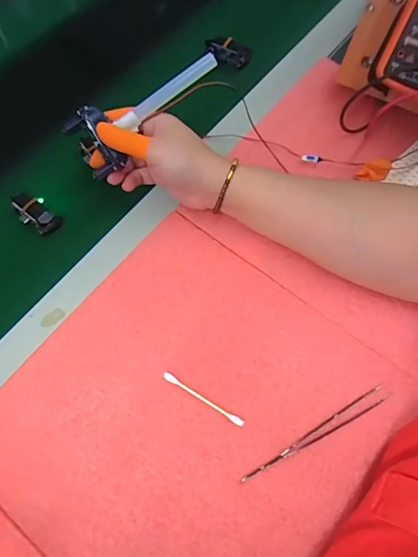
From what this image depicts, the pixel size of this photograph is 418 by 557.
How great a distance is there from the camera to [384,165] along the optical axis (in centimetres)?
38.5

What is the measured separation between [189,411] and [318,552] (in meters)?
0.131

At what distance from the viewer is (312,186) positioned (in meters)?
0.331

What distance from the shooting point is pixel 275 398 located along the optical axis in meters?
0.317

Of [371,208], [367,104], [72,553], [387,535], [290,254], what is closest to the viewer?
[387,535]

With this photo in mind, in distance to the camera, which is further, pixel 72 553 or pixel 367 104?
pixel 367 104

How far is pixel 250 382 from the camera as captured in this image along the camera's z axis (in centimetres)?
32.1

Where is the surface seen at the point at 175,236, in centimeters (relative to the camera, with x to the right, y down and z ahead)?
(-3.2, -4.0, 37.2)

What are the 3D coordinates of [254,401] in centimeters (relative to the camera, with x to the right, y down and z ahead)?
(3.7, 9.8, 31.6)

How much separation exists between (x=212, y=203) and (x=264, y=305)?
3.98 inches

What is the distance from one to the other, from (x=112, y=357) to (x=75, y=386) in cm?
3.6

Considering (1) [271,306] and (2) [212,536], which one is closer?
(2) [212,536]

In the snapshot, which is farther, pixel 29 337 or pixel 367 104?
pixel 367 104

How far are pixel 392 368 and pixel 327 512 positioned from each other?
0.123 metres

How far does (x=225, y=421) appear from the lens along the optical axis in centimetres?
30.9

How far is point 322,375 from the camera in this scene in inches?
12.76

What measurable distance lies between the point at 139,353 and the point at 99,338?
37mm

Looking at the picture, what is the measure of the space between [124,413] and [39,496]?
3.19 inches

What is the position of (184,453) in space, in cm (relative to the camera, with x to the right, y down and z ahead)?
(-1.9, 13.4, 30.3)

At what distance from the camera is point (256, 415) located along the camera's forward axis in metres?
0.312

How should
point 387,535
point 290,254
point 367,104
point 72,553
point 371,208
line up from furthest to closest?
point 367,104 > point 290,254 > point 371,208 > point 72,553 > point 387,535

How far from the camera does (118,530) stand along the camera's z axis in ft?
0.928

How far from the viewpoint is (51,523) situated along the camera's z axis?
0.284m
